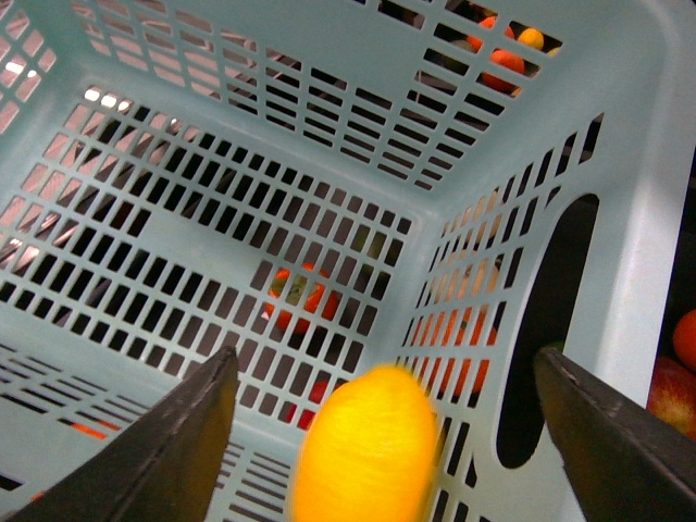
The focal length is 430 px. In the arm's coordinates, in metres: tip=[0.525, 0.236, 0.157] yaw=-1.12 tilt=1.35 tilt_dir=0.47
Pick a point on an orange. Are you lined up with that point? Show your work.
Orange: at (365, 462)
Where the gripper would land if lowered vertically: (387, 514)
Error right in the picture ≈ -0.007 m
Error up in the picture ≈ 0.020 m
Picture right, in the arm's axes = (cos(yaw), sin(yaw)) = (cos(-1.12), sin(-1.12)) = (0.436, -0.900)
Picture up, in the arm's axes = (-sin(yaw), cos(yaw)) = (0.900, 0.436)
Move = error right × picture right + error up × picture up = -0.007 × (0.436, -0.900) + 0.020 × (0.900, 0.436) = (0.015, 0.015) m
Target = tip + move = (0.525, 0.236) + (0.015, 0.015) = (0.540, 0.251) m
Length of the move = √(0.015² + 0.015²) = 0.021 m
Lined up (within 0.02 m)? 0.021 ≥ 0.02, so no
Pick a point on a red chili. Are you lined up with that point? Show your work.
Red chili: at (284, 325)
Where the gripper would land if lowered vertically: (387, 514)
Error right in the picture ≈ -0.069 m
Error up in the picture ≈ 0.150 m
Picture right, in the arm's axes = (cos(yaw), sin(yaw)) = (cos(-1.12), sin(-1.12)) = (0.436, -0.900)
Picture up, in the arm's axes = (-sin(yaw), cos(yaw)) = (0.900, 0.436)
Move = error right × picture right + error up × picture up = -0.069 × (0.436, -0.900) + 0.150 × (0.900, 0.436) = (0.105, 0.128) m
Target = tip + move = (0.525, 0.236) + (0.105, 0.128) = (0.630, 0.364) m
Length of the move = √(0.105² + 0.128²) = 0.166 m
Lined up (within 0.02 m)? 0.166 ≥ 0.02, so no
